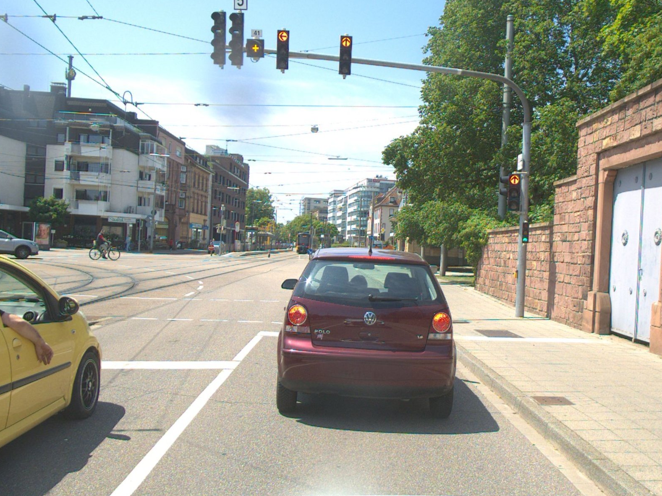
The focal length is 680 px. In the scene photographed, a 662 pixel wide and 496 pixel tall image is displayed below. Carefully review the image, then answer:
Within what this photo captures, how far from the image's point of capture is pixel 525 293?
17388 millimetres

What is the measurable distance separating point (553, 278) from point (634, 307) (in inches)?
151

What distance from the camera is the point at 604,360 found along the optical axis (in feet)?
28.9

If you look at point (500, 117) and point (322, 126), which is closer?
point (500, 117)

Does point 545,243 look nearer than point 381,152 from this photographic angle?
Yes

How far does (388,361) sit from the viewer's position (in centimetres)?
568

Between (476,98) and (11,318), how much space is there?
2125 cm

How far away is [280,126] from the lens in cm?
4310

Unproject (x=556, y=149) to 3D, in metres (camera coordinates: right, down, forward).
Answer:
(6.85, -2.86, 20.35)

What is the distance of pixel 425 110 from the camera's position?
28532mm

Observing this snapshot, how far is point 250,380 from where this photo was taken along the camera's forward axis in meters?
7.41

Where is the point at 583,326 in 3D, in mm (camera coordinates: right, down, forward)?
(4849, 1434, 12793)

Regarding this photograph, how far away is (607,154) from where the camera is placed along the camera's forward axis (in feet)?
39.8

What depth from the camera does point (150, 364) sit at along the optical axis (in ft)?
27.5

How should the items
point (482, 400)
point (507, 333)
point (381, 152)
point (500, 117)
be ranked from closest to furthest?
point (482, 400)
point (507, 333)
point (500, 117)
point (381, 152)

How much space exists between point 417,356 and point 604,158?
8.29 meters

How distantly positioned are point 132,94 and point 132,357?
13508 millimetres

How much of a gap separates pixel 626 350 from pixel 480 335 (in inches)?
95.9

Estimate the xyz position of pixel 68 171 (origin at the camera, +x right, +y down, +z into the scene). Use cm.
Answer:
(-2674, -748, 7061)

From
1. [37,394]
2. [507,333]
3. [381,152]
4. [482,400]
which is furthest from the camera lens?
[381,152]

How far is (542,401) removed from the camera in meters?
6.32

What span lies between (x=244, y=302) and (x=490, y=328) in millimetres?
6948

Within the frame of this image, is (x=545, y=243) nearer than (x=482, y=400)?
No
